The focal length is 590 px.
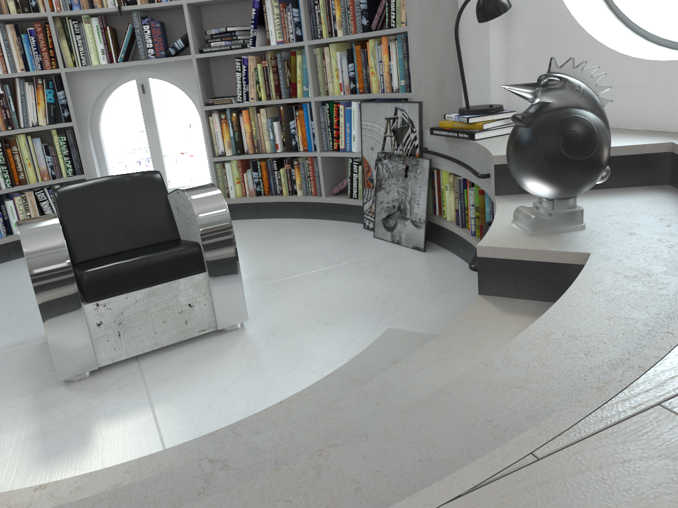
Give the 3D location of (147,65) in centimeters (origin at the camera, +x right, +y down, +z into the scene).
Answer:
(-152, -136, 466)

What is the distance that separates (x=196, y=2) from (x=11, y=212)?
2.01 m

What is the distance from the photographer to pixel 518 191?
2.48 m

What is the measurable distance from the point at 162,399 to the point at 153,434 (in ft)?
0.73

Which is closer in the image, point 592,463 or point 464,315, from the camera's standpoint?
point 592,463

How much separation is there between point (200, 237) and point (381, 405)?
1.38 m

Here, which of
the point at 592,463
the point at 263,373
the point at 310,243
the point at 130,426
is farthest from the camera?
the point at 310,243

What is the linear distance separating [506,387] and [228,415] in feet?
4.01

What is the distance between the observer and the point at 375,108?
12.2ft

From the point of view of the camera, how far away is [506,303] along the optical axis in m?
1.88

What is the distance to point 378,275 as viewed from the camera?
10.5 ft

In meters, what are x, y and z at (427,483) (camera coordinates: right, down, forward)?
(0.13, 0.38, 0.89)

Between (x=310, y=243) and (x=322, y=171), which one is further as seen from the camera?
(x=322, y=171)

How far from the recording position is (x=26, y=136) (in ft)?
13.8

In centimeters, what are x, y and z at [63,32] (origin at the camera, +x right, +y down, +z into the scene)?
(-198, -147, 420)

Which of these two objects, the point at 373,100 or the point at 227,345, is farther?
the point at 373,100

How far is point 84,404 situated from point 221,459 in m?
1.19

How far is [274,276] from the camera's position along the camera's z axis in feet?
11.0

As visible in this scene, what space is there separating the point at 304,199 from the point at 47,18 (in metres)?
2.24

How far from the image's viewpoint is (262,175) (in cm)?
457

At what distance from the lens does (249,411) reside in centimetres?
206

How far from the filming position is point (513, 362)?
120 cm

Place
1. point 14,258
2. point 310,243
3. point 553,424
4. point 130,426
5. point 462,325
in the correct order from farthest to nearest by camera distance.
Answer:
point 14,258 > point 310,243 > point 130,426 > point 462,325 > point 553,424
